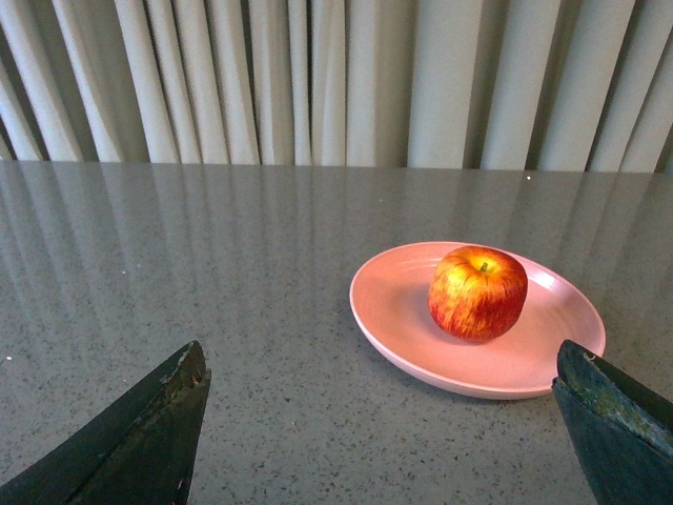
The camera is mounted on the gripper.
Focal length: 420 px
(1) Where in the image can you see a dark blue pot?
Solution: Dark blue pot not found.
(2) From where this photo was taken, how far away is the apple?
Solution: 11.5 inches.
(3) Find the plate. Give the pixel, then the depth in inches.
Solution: <400, 327>, 13.5 inches
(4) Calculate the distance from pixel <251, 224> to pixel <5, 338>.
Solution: 10.6 inches.
